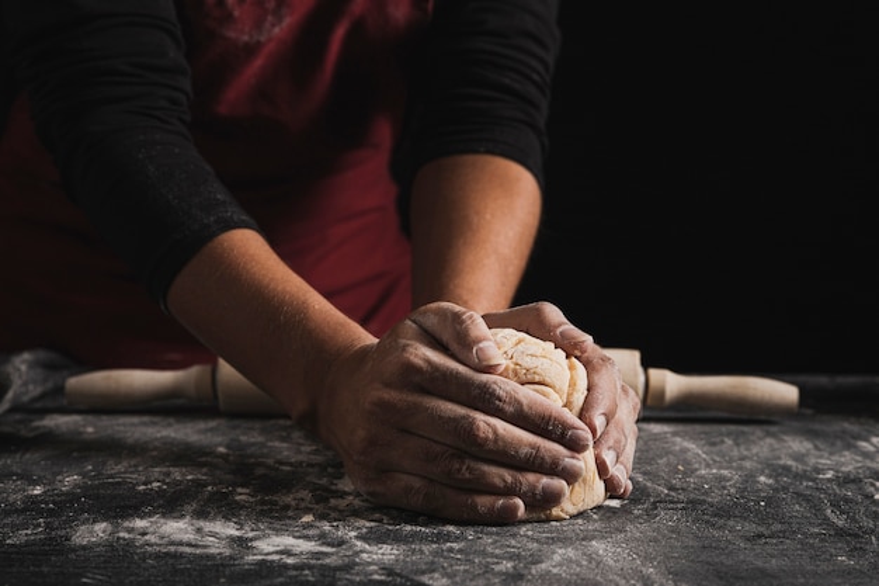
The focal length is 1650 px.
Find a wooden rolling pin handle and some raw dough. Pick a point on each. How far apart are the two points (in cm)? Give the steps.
Wooden rolling pin handle: pixel (721, 392), depth ≈ 100.2 cm
Raw dough: pixel (559, 391), depth ≈ 82.4 cm
Difference across the image ≈ 11.1 cm
Depth difference = 100.2 − 82.4 = 17.8 cm
Total distance = √(difference across the image² + depth difference²) = √(11.1² + 17.8²) = 21.0 cm
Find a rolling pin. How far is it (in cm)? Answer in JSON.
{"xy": [256, 399], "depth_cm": 99.1}
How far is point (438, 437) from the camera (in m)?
0.797
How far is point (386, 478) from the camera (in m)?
0.811
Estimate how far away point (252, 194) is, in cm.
112.7
